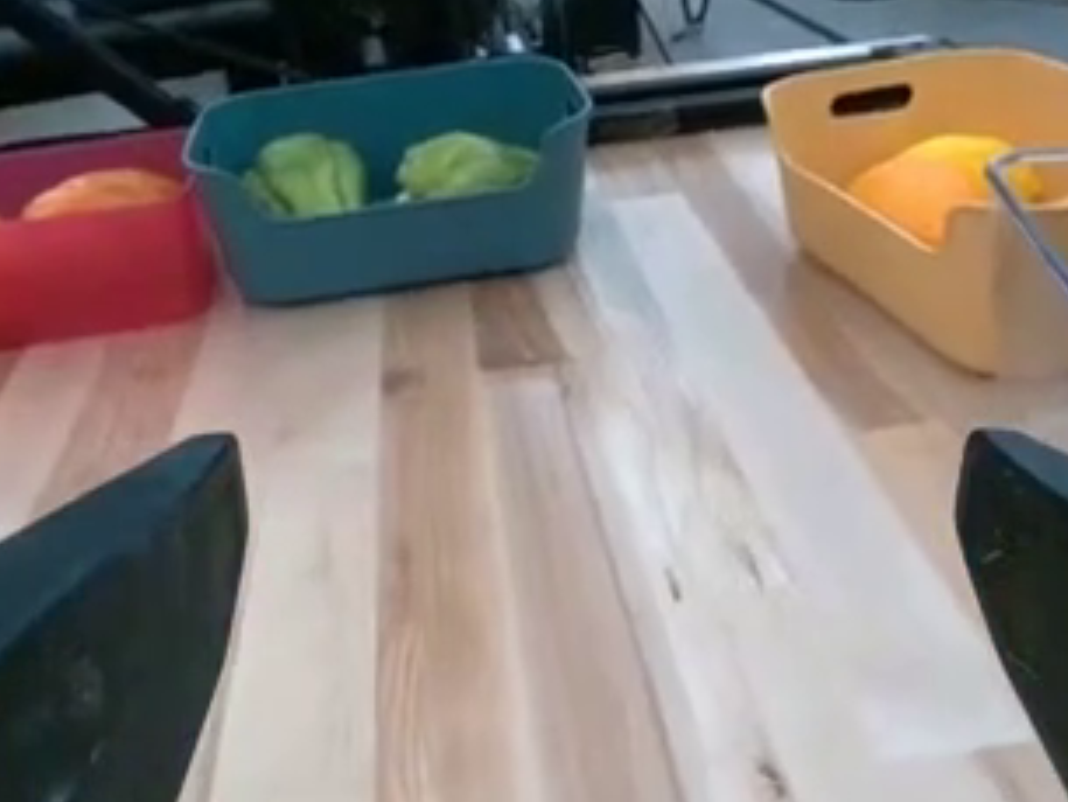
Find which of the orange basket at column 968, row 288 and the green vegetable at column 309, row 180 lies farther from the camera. the green vegetable
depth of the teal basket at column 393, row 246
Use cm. approximately 56.3 cm
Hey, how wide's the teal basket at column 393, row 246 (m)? approximately 0.182 m
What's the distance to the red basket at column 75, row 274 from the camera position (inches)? approximately 21.8 in
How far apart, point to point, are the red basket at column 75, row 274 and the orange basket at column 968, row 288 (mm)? approximately 402 mm
